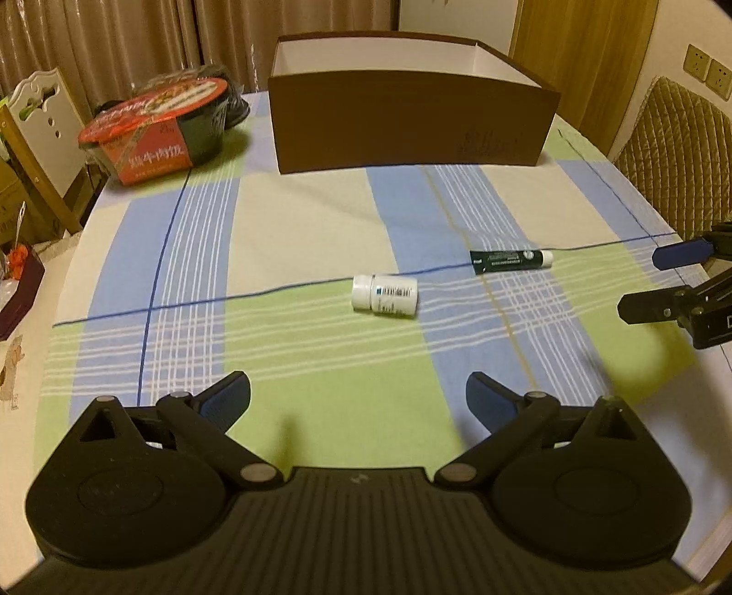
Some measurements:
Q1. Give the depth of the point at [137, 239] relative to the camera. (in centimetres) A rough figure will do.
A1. 30

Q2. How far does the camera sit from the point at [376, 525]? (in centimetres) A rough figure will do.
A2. 5

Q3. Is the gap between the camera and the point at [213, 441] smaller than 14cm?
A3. Yep

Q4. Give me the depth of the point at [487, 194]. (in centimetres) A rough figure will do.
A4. 36

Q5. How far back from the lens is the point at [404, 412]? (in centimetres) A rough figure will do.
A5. 21

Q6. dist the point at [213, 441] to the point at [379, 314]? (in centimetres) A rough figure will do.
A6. 20

